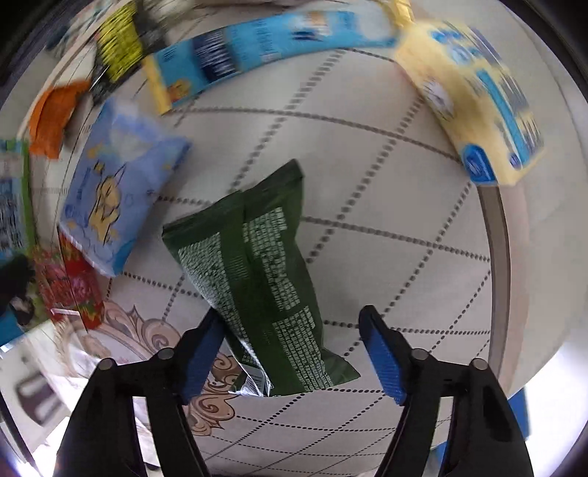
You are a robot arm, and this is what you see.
Question: Find the distance between the spot at pixel (404, 235) and the spot at (267, 417).
Answer: 22 cm

Question: I'm checking: the spot at pixel (404, 235) further than 8 cm from the camera? Reply YES or NO.
Answer: YES

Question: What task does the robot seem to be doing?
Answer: Picking up small wrapped packets

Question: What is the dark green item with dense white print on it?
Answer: It is a small wrapped packet, seen from the side with the printed text.

Question: Which of the spot at (333, 244) and the spot at (382, 433) is at the greater distance from the camera?
Answer: The spot at (382, 433)

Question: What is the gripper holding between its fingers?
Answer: Nothing appears to be gripped yet

